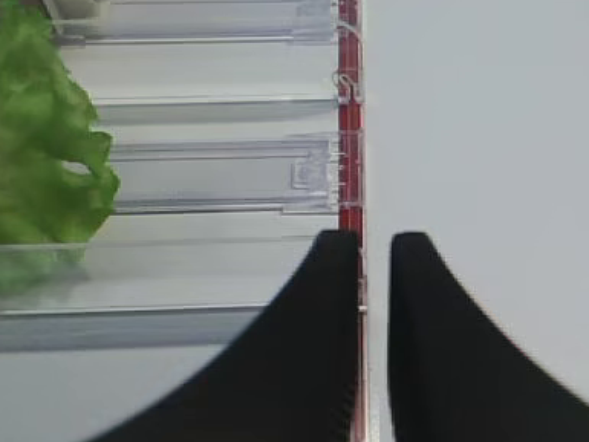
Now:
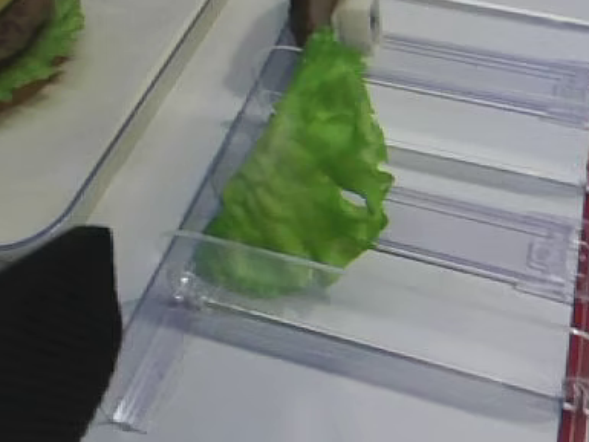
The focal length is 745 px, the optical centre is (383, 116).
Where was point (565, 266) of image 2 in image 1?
[326, 179]
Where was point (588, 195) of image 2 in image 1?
[341, 106]
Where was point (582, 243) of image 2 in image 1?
[340, 154]
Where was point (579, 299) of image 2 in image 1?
[343, 206]
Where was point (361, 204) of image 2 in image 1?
[85, 171]
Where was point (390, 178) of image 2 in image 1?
[107, 137]
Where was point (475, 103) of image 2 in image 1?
[219, 41]
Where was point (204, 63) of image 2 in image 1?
out of view
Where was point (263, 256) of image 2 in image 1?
out of view
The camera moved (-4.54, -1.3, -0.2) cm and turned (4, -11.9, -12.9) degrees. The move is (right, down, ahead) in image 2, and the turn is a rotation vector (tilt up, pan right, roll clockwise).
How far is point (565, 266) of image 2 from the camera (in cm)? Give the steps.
In image 1: (326, 179)
Lens distortion: small
With the camera's turn undone = (326, 179) rotated by (-4, 11.9, 12.9) degrees = (462, 235)
Shift in x = 462 - 565 = -103 px
Pixels from centre = 462 - 383 = 79 px
Depth = (focal length * move right - pixels from centre * move ahead) / shift = (745 * (-4.54) - 79 * (-0.2)) / (-103) = (-3382.3 - (-15.8)) / (-103) = -3366.5 / (-103) = 32.7 cm
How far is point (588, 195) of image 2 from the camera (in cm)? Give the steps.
In image 1: (341, 106)
Lens distortion: small
With the camera's turn undone = (341, 106) rotated by (-4, 11.9, 12.9) degrees = (493, 166)
Shift in x = 493 - 588 = -95 px
Pixels from centre = 493 - 383 = 110 px
Depth = (focal length * move right - pixels from centre * move ahead) / shift = (745 * (-4.54) - 110 * (-0.2)) / (-95) = (-3382.3 - (-22)) / (-95) = -3360.3 / (-95) = 35.4 cm
